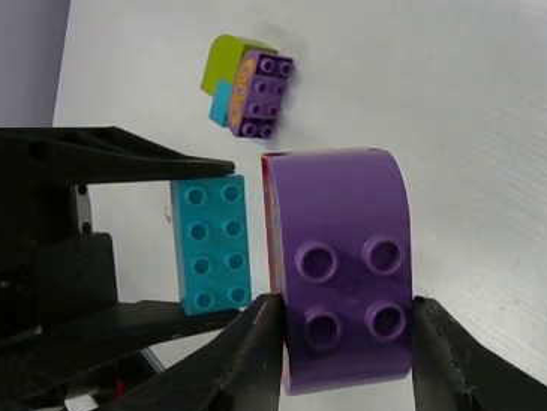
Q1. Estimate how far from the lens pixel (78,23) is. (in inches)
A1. 27.4 in

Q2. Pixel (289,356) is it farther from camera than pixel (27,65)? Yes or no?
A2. no

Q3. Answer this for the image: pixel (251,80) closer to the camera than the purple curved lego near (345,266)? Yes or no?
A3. no

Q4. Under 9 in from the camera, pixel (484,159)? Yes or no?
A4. no

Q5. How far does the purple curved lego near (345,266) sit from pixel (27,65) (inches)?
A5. 28.5 in

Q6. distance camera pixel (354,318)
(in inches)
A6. 5.4 in

